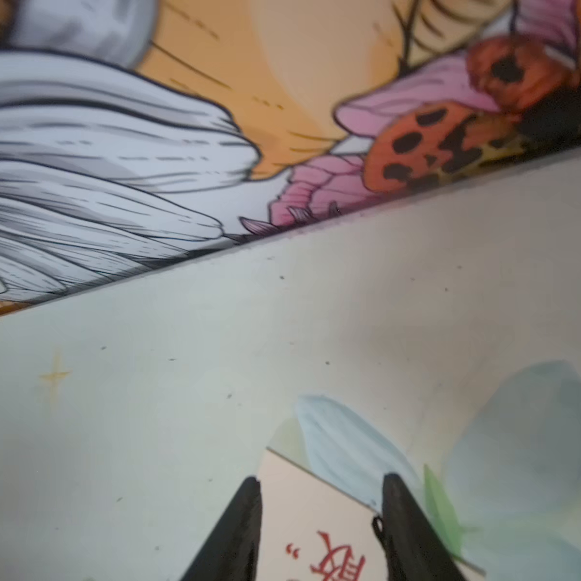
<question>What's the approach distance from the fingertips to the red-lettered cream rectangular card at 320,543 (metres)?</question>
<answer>0.017 m</answer>
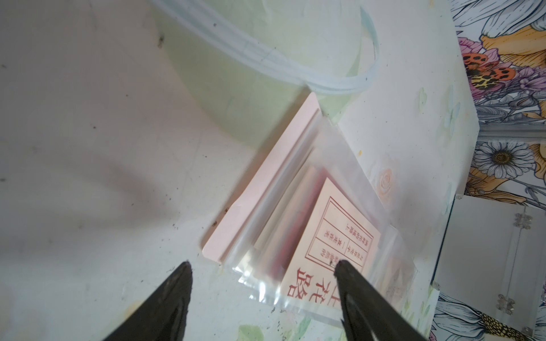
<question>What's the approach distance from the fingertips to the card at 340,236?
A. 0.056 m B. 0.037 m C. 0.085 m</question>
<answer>C. 0.085 m</answer>
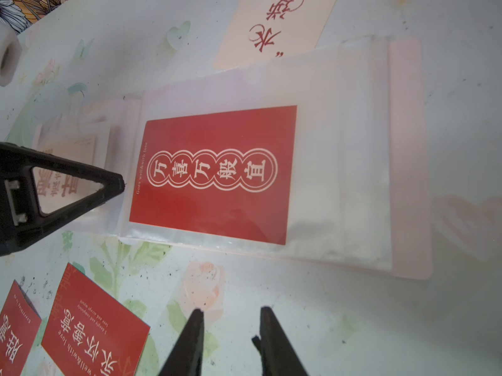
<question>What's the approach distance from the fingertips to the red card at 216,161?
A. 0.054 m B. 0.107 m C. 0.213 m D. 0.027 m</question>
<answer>B. 0.107 m</answer>
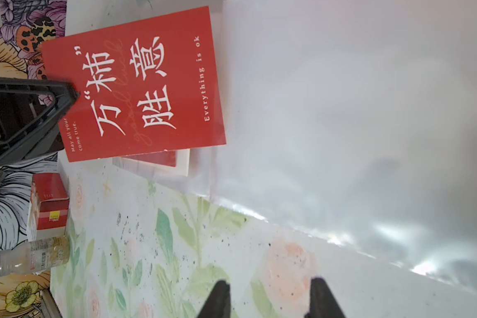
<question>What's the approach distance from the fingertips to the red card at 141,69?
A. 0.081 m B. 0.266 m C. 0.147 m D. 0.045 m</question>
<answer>C. 0.147 m</answer>
